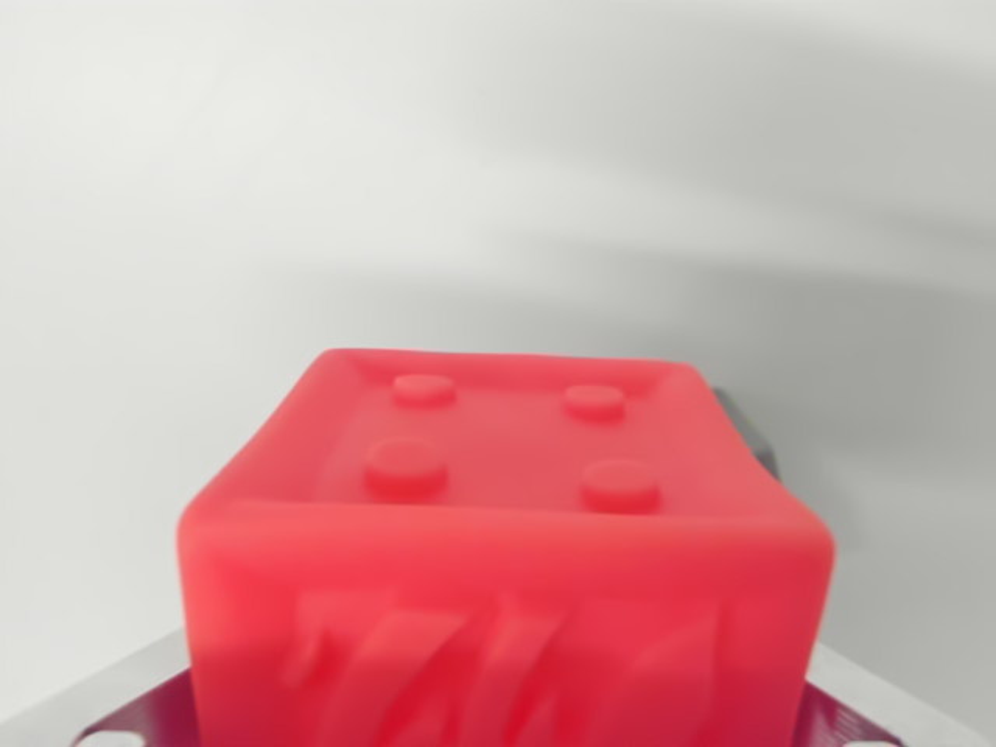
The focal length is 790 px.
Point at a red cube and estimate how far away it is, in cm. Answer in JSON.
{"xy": [458, 551], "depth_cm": 6.7}
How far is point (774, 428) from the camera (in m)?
0.267
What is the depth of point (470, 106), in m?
0.238
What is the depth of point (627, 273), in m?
0.252
